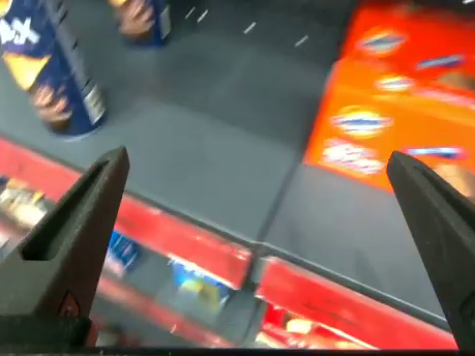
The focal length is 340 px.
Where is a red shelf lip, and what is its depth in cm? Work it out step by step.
Pixel: (294, 289)
Opposite edges: (348, 333), (364, 296)
Size in pixels = sqrt((364 - 348)**2 + (333 - 296)**2) = 40 px
Physical size ~ 2.8 cm
Distance = focal length * physical size / size in pixels = 340 * 2.8 / 40 = 23.8 cm
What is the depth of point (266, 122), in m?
0.347
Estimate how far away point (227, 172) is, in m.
0.307
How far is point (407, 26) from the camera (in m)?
0.281
